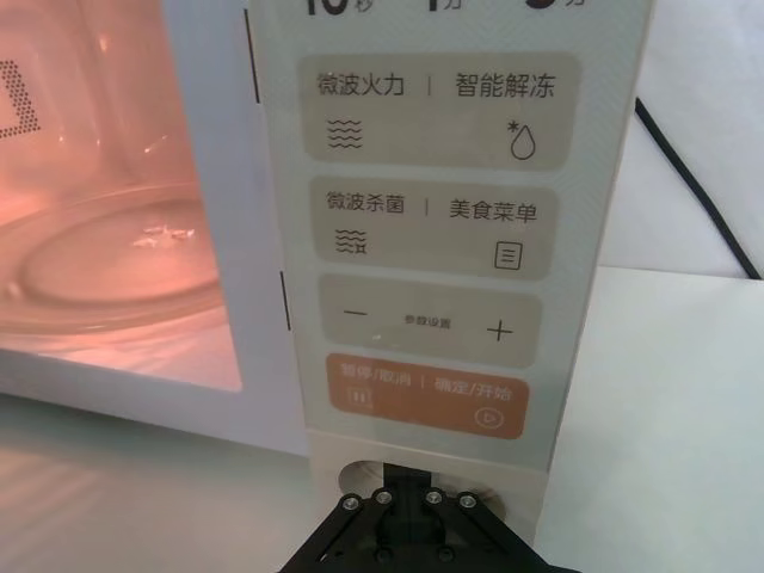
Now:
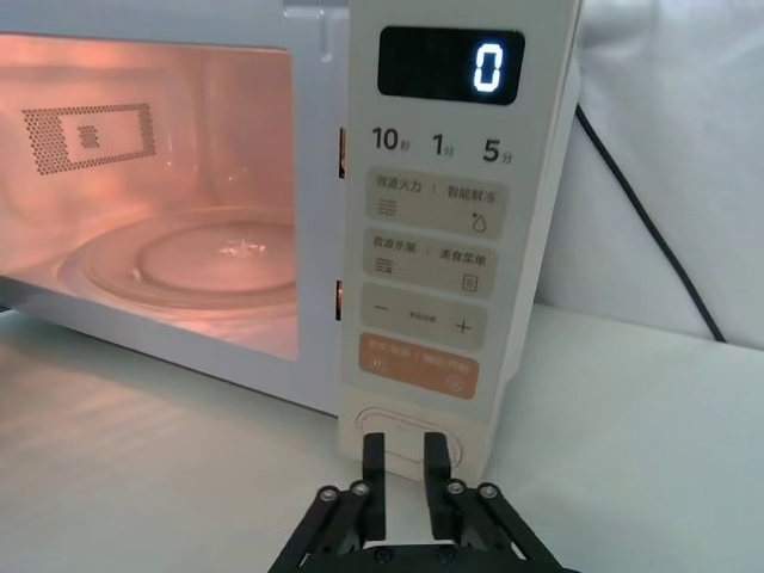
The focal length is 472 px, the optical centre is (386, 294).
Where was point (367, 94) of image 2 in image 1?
out of view
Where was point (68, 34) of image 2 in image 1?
out of view
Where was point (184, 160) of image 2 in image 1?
[81, 134]
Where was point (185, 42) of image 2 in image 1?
out of view
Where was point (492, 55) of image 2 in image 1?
out of view
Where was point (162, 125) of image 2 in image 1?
[41, 90]
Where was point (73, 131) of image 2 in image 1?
out of view
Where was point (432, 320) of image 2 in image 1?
[445, 325]
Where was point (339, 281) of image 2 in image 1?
[282, 272]
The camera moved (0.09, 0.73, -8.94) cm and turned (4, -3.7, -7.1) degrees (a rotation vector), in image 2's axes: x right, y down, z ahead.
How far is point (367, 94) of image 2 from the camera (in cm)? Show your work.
Match in image 1: out of view, so can't triangulate
Depth: about 18.4 cm
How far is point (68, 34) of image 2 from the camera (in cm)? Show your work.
Match in image 1: out of view, so can't triangulate
Depth: about 22.7 cm
